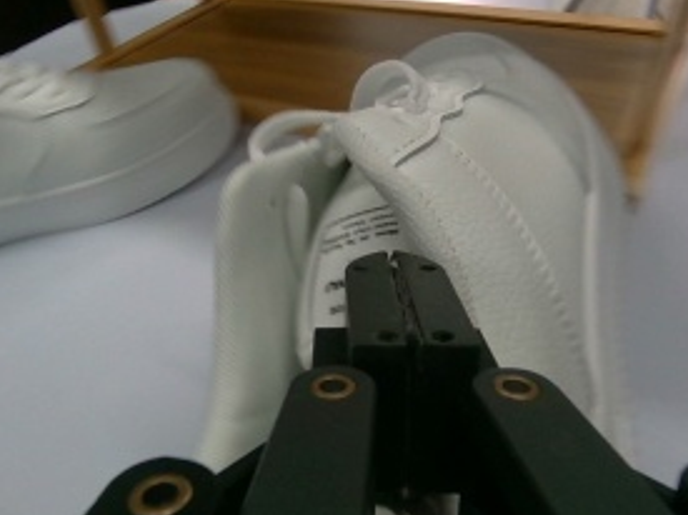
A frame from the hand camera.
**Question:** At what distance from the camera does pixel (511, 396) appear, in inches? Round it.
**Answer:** It's 3 in away.

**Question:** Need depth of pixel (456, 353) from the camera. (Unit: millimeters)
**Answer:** Estimated at 78 mm.

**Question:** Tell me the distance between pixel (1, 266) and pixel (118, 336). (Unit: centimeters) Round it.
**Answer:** Best guess: 10 cm.

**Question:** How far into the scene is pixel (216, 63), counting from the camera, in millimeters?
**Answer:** About 468 mm.

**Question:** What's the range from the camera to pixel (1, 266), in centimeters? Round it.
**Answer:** Its depth is about 30 cm.

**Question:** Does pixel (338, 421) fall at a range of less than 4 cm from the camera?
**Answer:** No

